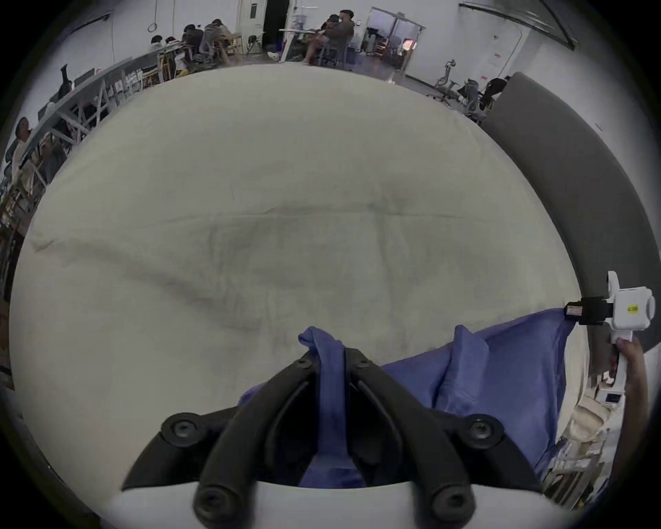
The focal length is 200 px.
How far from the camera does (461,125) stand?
1.898 feet

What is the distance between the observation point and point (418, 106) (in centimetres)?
51.5
